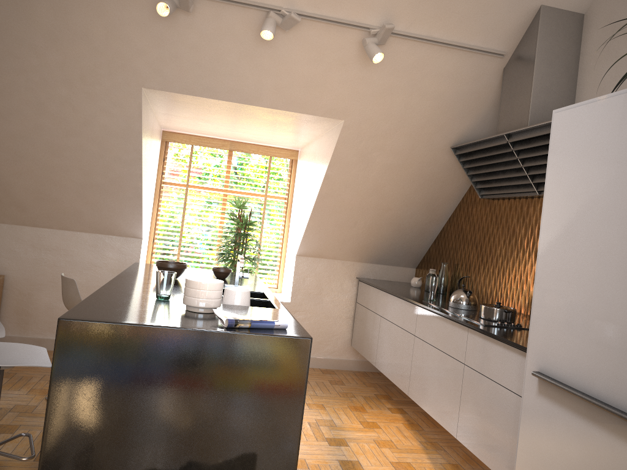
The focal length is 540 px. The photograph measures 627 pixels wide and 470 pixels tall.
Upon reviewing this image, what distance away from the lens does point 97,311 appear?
2284mm

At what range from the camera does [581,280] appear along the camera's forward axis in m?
2.04

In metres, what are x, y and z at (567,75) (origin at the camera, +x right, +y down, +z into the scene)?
(1.60, -0.86, 3.41)

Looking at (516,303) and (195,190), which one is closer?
(516,303)

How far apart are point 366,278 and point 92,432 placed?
141 inches

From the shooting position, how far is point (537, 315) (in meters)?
2.27

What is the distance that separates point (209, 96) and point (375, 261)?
2.49 metres

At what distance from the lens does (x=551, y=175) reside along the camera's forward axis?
2.29 metres

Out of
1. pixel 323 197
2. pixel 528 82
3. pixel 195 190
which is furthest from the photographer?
pixel 195 190

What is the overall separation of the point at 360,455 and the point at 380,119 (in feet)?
7.58

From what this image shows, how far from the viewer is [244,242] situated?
5.22 meters

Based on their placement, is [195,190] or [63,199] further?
[195,190]

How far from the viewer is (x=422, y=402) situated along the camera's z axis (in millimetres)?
3651

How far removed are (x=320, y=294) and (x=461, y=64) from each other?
2.64 m

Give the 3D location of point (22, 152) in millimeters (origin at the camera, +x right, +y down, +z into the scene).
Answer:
(-2234, -455, 4163)

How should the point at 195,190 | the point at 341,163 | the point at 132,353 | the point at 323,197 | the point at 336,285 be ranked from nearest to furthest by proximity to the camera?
the point at 132,353, the point at 341,163, the point at 323,197, the point at 336,285, the point at 195,190

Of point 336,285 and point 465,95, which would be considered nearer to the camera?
point 465,95

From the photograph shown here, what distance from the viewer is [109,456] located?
2.10 metres

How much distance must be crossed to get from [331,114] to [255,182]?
2.12 m

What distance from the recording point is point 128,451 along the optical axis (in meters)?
2.12

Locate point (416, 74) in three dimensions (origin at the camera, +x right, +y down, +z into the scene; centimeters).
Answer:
(71, -95, 374)

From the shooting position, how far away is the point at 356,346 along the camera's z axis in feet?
17.1

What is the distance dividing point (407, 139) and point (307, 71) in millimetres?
1011
